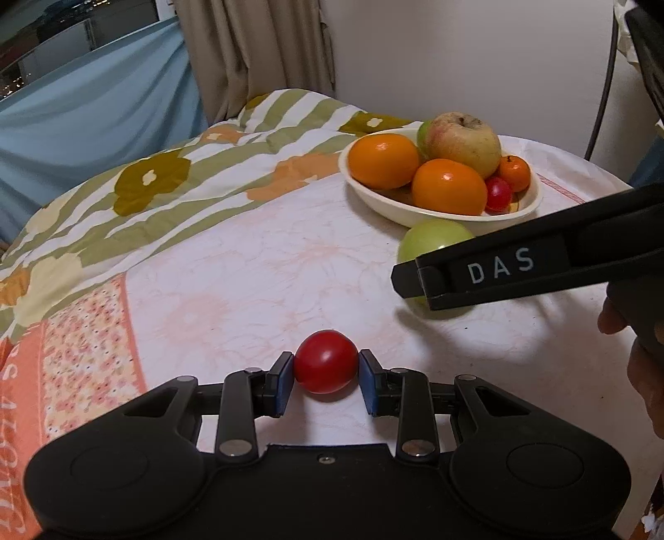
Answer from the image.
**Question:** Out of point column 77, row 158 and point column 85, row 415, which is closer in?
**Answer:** Point column 85, row 415.

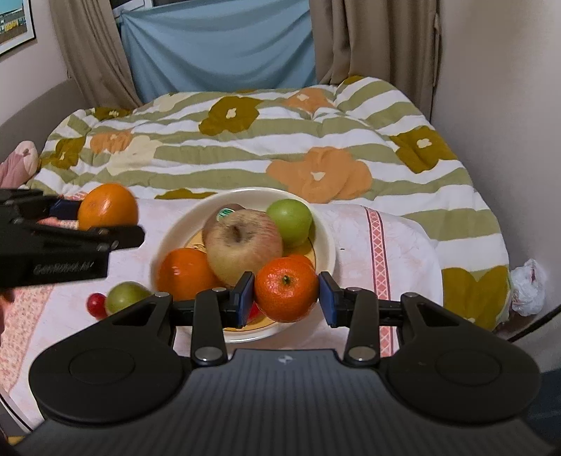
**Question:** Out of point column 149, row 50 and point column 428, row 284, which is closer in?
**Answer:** Point column 428, row 284.

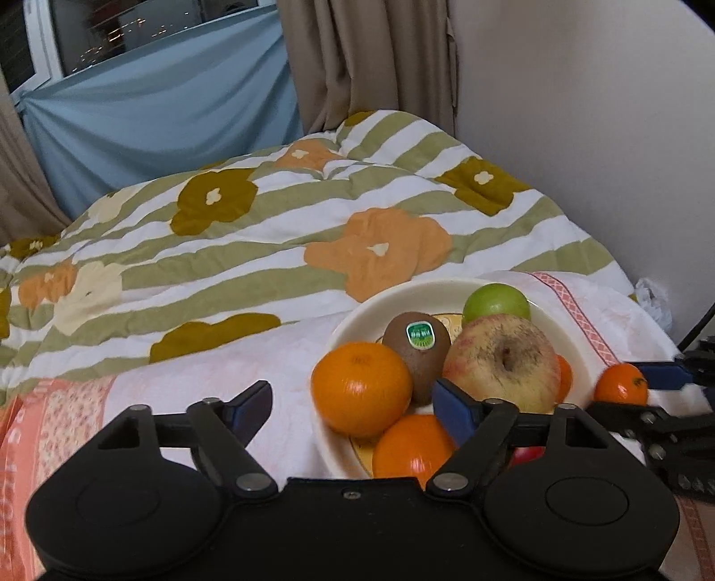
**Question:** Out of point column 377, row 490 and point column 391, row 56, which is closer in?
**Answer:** Point column 377, row 490.

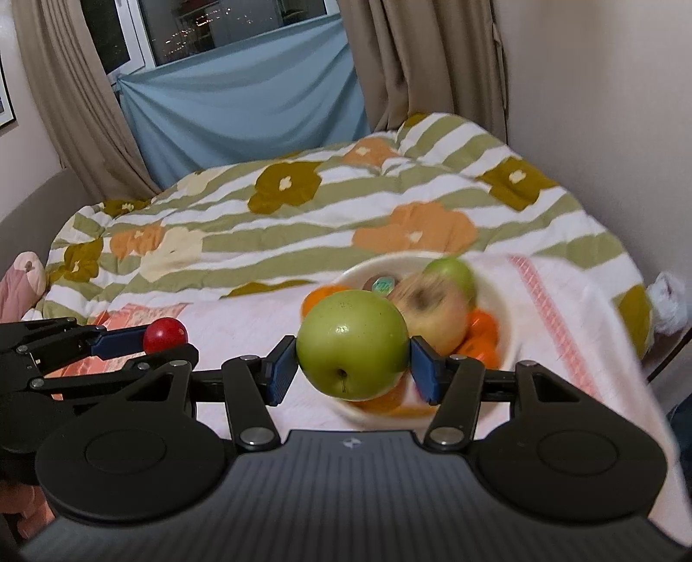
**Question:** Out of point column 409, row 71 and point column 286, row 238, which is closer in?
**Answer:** Point column 286, row 238.

